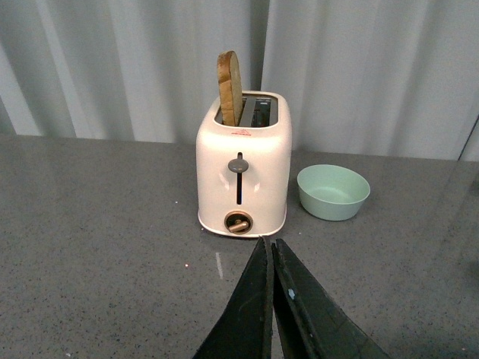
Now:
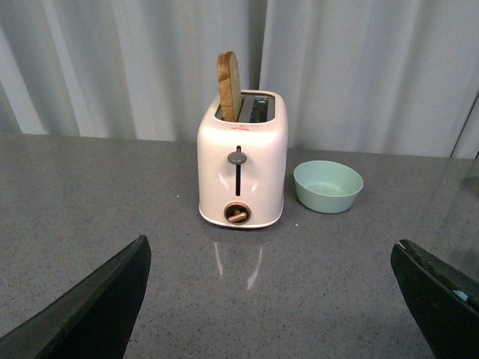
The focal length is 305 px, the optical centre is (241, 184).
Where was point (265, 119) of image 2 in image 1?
[268, 123]
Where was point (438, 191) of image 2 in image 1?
[447, 196]
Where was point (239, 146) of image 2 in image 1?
[240, 152]
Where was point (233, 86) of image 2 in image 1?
[234, 87]
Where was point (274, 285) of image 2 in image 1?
hidden
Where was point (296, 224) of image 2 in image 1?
[300, 233]
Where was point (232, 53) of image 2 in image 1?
[233, 53]
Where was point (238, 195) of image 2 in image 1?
[239, 204]
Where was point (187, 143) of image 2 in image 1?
[186, 145]
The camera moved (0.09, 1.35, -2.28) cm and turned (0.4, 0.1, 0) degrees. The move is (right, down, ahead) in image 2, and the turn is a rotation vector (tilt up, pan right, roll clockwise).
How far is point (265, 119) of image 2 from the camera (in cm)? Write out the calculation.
In image 1: (268, 123)
Lens distortion: small
With the camera's turn undone = (268, 123) rotated by (-0.4, -0.1, 0) degrees = (267, 125)
Disparity in y = 125 − 119 = 6 px, too small to triangulate
Estimated depth ≈ 45.6 cm
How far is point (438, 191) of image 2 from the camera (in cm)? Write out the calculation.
In image 1: (447, 196)
Lens distortion: small
With the camera's turn undone = (447, 196) rotated by (-0.4, -0.1, 0) degrees = (446, 198)
Disparity in x = 446 − 438 = 8 px, too small to triangulate
Estimated depth ≈ 59.1 cm
